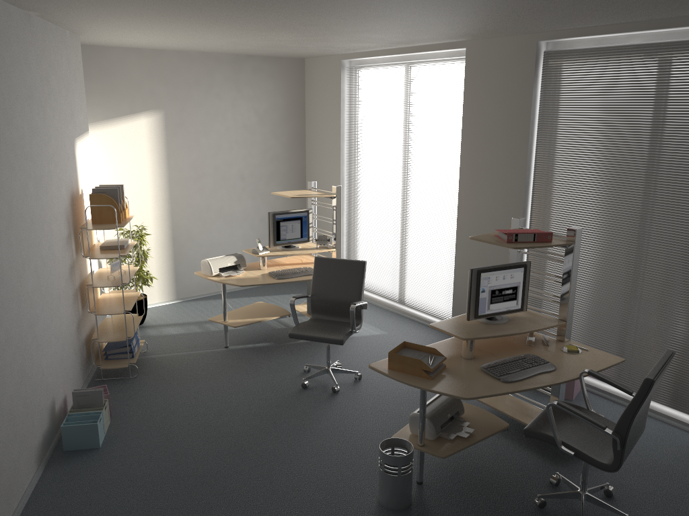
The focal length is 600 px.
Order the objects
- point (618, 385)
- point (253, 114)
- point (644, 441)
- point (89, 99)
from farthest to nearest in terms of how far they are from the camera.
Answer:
point (253, 114), point (89, 99), point (644, 441), point (618, 385)

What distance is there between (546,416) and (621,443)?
54 centimetres

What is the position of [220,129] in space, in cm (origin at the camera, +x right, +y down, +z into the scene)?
(-153, -159, 735)

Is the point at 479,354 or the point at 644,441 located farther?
the point at 644,441

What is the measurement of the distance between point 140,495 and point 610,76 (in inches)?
180

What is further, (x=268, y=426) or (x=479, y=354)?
(x=268, y=426)

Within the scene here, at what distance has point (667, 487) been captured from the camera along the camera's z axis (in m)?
3.85

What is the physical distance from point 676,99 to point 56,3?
4.28m

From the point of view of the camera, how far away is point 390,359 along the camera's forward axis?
150 inches

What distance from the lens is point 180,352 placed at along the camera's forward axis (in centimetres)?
592

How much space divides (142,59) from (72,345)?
3.41 meters

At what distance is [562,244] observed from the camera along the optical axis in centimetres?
406

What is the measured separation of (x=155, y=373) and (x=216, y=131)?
3222 mm

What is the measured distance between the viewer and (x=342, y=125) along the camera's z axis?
7471mm

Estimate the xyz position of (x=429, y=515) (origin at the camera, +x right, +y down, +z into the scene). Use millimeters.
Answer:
(509, 1543, 3568)

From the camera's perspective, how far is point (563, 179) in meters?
5.16

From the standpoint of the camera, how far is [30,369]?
12.8 ft

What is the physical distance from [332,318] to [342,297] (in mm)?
230

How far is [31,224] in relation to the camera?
403cm

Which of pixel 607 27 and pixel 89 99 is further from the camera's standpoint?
pixel 89 99

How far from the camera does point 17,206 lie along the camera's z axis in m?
3.77

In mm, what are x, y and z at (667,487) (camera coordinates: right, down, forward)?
(2085, 1482, 3848)

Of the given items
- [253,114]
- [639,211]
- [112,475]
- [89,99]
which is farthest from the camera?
[253,114]
